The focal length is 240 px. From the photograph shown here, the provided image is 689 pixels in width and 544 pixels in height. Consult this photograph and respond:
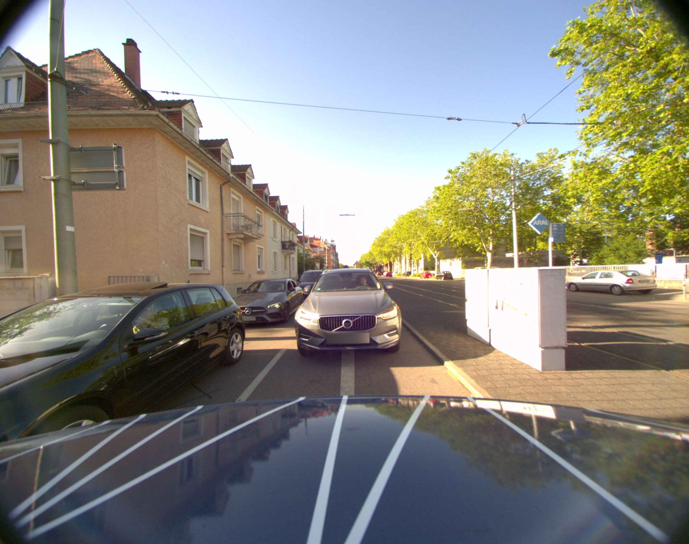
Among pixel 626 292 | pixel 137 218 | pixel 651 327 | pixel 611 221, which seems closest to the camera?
pixel 651 327

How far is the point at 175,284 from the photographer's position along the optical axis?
10186 mm

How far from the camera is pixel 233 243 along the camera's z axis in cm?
1587

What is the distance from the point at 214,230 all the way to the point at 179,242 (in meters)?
2.90

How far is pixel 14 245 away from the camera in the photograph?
946 centimetres

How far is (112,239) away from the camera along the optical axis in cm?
920

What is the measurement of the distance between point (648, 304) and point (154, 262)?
20.3m

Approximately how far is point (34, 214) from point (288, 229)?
21.2 meters

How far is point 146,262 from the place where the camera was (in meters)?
9.23

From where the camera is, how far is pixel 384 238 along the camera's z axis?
77.7 metres

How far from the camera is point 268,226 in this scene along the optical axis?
73.0 ft

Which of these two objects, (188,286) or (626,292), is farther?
(626,292)

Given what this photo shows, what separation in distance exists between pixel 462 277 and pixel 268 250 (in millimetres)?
33009

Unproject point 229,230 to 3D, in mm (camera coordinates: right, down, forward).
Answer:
(-7167, -2734, 14829)

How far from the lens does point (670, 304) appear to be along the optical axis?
1045cm

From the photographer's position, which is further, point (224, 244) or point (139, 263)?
point (224, 244)

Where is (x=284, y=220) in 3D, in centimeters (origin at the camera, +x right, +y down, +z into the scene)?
(-662, -577, 2593)

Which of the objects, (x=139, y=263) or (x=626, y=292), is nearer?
(x=139, y=263)

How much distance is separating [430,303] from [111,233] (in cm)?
1334

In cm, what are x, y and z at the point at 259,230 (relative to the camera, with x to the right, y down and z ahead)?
(-615, -318, 1725)

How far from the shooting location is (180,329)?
3.09 m

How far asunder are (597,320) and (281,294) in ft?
31.9

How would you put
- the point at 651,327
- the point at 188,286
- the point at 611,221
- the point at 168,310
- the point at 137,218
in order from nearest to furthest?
the point at 168,310, the point at 651,327, the point at 137,218, the point at 188,286, the point at 611,221
